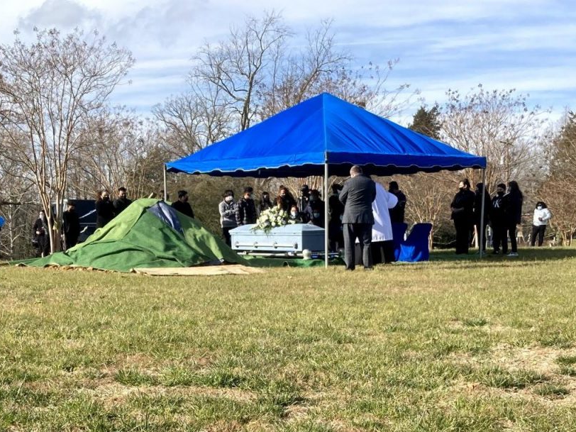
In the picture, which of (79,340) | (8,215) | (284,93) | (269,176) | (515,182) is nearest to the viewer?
(79,340)

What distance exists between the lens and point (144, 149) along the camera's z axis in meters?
35.2

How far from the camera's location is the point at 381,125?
14368mm

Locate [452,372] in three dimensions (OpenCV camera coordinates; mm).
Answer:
(995, 949, 4055)

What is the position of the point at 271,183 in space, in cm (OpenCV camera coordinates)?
(-79, -155, 3188)

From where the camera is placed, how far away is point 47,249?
20.1 metres

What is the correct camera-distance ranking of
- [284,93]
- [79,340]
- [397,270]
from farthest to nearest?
[284,93], [397,270], [79,340]

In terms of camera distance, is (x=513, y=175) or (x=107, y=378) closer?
(x=107, y=378)

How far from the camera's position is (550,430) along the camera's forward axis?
3.05 metres

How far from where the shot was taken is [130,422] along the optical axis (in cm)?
318

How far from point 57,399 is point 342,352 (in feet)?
6.22

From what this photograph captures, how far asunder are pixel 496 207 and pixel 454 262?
326 cm

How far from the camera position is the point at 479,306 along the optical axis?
6.67m

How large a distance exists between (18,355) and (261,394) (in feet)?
6.29

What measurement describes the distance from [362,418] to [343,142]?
9917mm

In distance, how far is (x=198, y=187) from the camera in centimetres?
2825

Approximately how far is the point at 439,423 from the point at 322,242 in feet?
36.3

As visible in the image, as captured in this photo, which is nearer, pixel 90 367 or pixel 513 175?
pixel 90 367

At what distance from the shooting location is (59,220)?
22404mm

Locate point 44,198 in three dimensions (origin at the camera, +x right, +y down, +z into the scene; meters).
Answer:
(-8.09, -0.57, 22.44)

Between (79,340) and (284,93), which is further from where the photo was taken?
(284,93)

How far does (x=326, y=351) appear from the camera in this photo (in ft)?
15.3

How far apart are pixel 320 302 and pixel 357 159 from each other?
221 inches
